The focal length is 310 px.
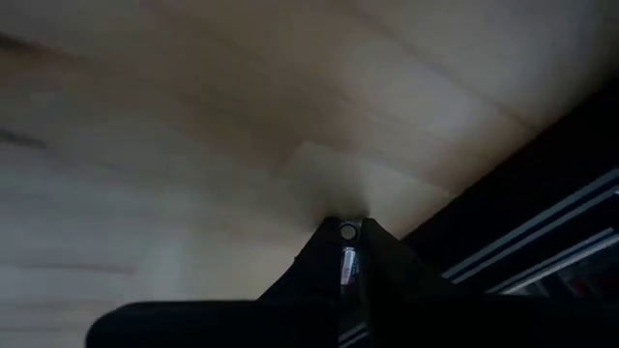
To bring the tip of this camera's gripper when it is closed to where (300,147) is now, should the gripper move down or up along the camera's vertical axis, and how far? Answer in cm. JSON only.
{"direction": "up", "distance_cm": 2.5}

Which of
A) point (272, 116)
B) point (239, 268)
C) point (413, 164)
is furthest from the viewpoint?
point (239, 268)

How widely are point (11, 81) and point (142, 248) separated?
2.17 inches

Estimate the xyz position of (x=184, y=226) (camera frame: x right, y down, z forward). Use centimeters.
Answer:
(-3.5, 1.4, 8.6)

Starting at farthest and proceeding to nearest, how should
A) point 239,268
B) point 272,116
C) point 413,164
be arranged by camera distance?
point 239,268 > point 413,164 > point 272,116

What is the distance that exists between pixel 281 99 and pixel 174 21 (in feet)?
0.073

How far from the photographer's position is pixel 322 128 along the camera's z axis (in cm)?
7.0

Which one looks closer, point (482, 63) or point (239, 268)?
point (482, 63)

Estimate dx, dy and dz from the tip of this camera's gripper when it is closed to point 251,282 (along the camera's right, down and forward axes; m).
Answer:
(-0.034, 0.023, 0.013)

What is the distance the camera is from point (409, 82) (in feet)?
0.215

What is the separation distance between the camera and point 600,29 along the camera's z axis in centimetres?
6.5

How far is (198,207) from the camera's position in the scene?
8.2 centimetres

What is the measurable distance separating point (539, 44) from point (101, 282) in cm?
13.5

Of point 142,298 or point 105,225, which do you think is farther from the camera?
point 142,298

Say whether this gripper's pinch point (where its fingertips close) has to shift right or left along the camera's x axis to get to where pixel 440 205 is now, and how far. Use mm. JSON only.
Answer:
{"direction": "right", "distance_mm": 34}

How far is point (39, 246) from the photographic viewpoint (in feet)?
0.263

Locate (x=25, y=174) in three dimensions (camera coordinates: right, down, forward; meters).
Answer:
(-0.058, 0.000, 0.063)

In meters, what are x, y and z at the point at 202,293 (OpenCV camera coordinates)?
(-0.042, 0.045, 0.119)

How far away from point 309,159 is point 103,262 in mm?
69

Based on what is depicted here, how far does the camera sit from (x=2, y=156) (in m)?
0.059

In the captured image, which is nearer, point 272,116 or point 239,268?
point 272,116

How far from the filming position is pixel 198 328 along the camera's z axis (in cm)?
3.6

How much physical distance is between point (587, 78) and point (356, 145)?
58 millimetres

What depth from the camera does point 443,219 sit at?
0.114m

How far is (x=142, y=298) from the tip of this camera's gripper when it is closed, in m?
0.076

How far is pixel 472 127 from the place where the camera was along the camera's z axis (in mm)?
80

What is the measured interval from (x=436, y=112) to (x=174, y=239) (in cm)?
7.8
